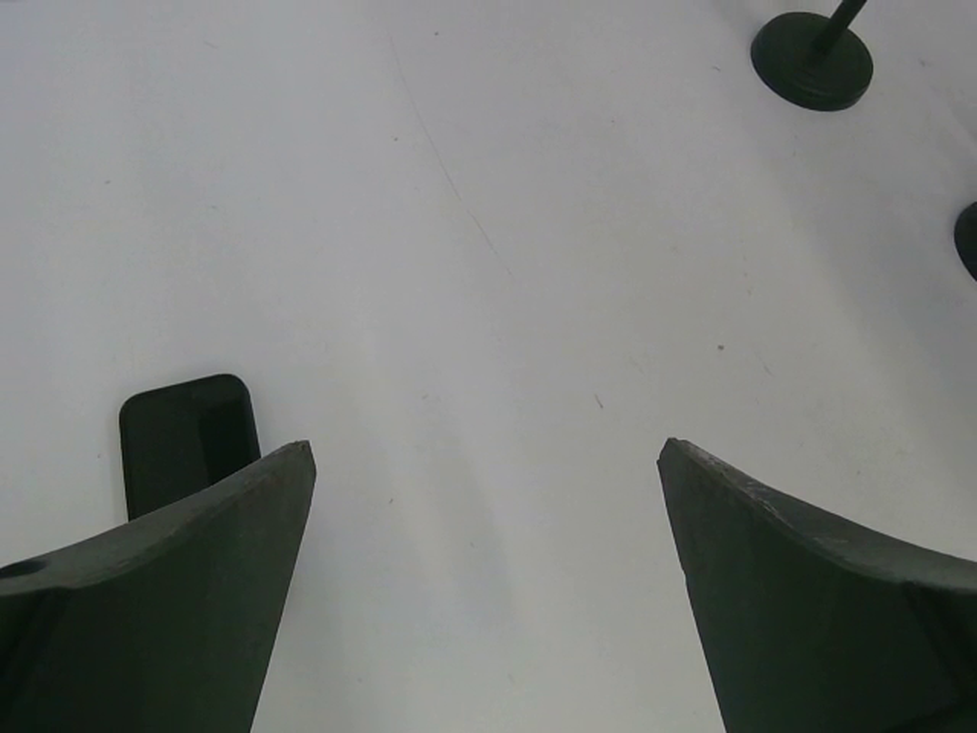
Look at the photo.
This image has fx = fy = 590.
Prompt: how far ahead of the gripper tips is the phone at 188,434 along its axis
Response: 117 mm.

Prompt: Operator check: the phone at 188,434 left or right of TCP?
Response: Left.

